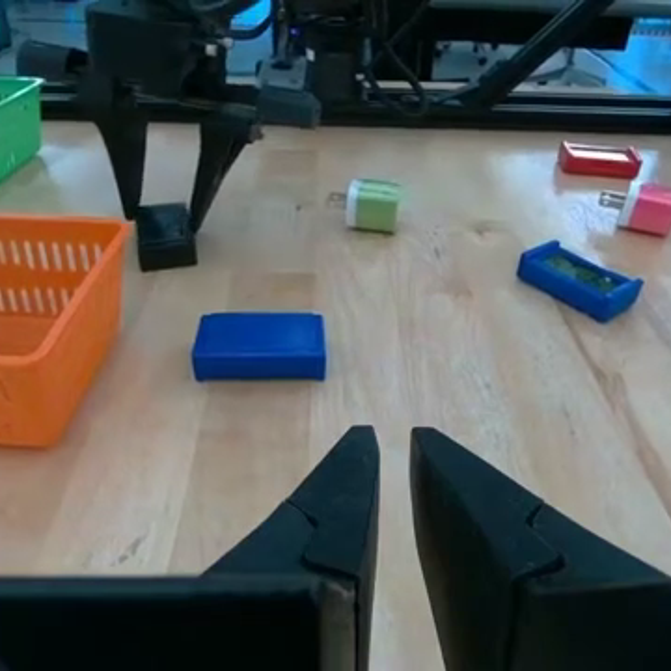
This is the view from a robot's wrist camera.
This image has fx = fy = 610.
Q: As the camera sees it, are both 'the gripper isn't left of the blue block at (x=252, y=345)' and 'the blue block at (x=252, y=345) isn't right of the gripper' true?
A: yes
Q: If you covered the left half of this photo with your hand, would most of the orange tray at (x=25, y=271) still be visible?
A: no
